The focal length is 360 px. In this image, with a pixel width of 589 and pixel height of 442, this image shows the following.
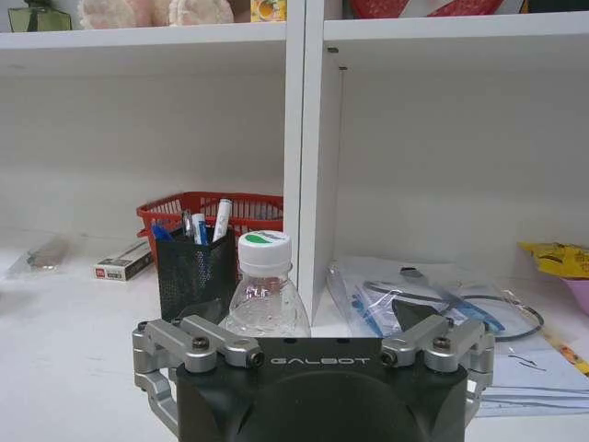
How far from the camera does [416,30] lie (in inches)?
13.31

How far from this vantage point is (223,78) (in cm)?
62.6

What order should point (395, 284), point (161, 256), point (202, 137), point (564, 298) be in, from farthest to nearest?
point (202, 137)
point (564, 298)
point (395, 284)
point (161, 256)

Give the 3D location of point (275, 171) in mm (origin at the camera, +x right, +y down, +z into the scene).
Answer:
(-26, -93, 648)

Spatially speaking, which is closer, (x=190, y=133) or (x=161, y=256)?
(x=161, y=256)

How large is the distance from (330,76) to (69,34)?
1.018ft

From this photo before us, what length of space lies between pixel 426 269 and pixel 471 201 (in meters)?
0.136

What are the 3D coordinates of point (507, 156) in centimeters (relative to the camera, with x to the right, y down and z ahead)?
(34.0, -10.6, 55.9)

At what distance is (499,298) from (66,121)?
822 millimetres

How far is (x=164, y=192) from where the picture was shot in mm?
708

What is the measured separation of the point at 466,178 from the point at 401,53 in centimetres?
25.8

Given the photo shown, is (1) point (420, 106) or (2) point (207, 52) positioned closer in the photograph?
(2) point (207, 52)

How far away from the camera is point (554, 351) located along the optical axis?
0.385 m

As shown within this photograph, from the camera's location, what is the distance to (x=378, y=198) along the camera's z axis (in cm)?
62.1

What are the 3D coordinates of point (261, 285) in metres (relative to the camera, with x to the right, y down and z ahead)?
(-0.017, 0.036, 0.211)

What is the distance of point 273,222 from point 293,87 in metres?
0.181

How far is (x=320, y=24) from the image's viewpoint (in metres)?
0.355

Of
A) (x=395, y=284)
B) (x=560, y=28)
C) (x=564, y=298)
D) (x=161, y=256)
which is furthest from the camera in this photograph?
(x=564, y=298)

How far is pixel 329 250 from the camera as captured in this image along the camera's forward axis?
586 mm

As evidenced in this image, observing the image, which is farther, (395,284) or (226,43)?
(395,284)

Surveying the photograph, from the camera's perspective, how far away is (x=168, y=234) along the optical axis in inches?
17.64

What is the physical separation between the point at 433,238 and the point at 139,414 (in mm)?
506

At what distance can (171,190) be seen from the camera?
70.2 cm
